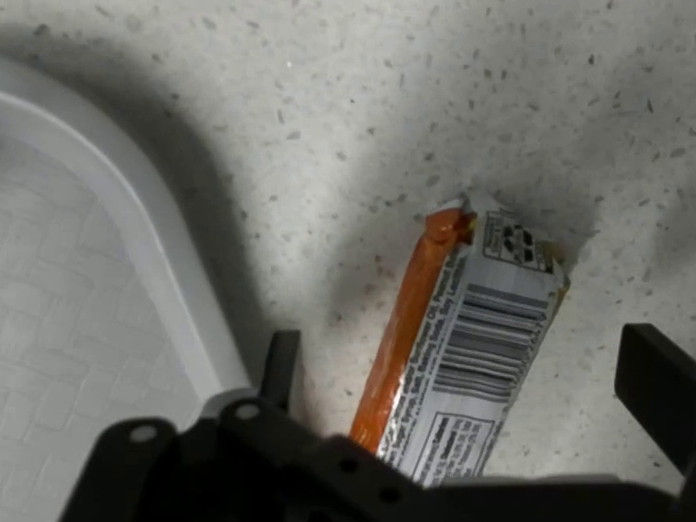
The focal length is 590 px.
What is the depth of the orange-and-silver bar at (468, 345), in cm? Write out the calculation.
Real size ≈ 4.2 cm
Edge pixels: (390, 316), (529, 368)
Apparent size = √((529 − 390)² + (368 − 316)²) = 148 px
Depth = focal length × real size ÷ apparent size = 590 × 4.2 ÷ 148 = 16.7 cm
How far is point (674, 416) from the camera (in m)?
0.131
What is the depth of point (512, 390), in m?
0.168
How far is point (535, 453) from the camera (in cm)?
20.9
